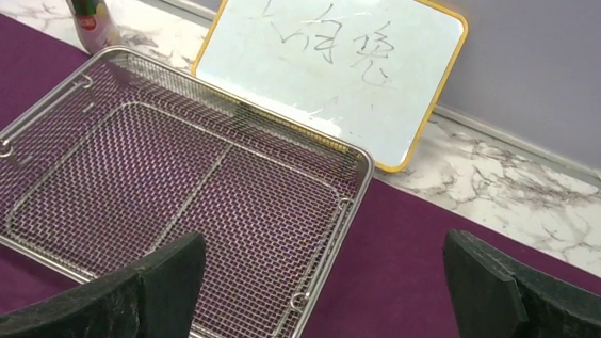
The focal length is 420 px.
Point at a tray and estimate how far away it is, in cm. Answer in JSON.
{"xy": [135, 156], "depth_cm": 49.0}
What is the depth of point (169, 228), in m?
0.450
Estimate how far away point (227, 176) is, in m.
0.495
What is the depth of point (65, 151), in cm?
47.9
